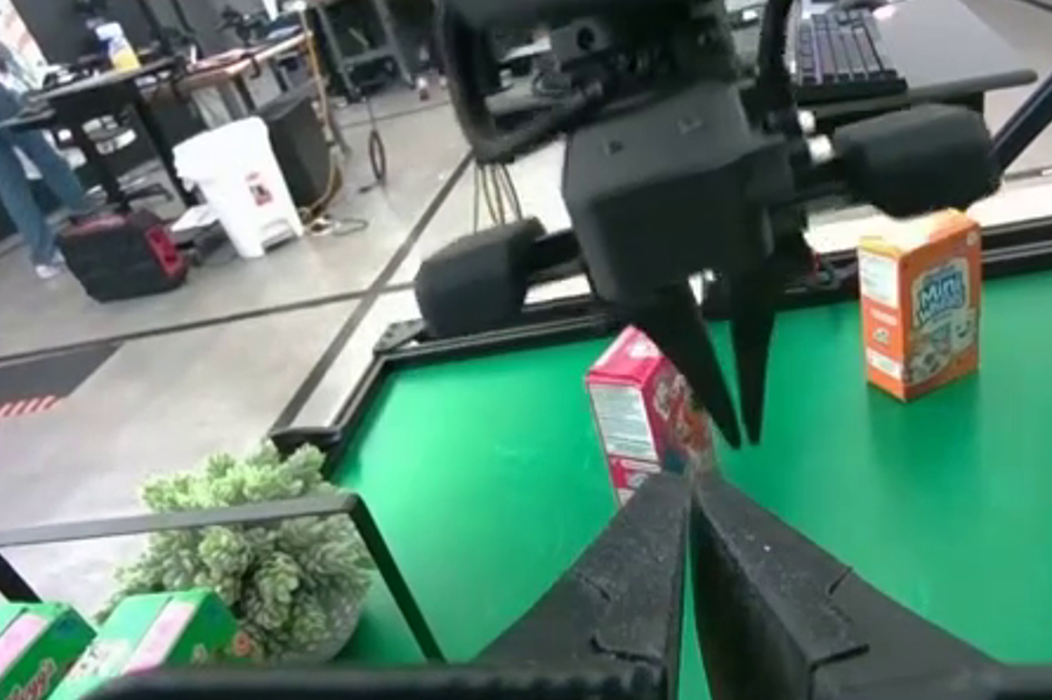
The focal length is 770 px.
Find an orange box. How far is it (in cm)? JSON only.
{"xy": [921, 255], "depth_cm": 51.4}
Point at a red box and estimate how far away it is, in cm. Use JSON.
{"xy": [647, 415], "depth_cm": 46.2}
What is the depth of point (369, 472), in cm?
64.6
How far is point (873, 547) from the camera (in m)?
0.465
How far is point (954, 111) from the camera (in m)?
0.225
